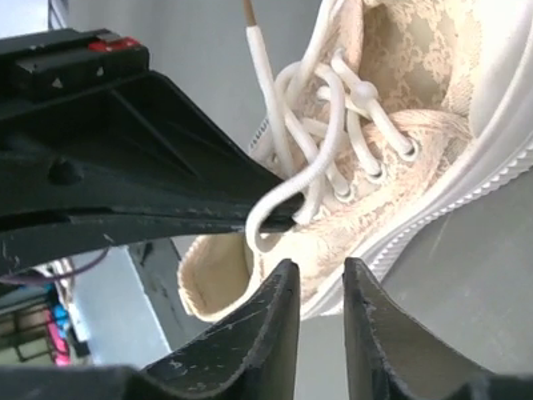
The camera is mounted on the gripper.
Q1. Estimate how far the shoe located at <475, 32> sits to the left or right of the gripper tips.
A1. 4.5 centimetres right

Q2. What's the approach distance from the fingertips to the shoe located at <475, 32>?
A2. about 5.4 centimetres

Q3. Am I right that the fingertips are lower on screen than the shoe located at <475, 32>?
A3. yes

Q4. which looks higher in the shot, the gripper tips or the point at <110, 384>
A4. the gripper tips

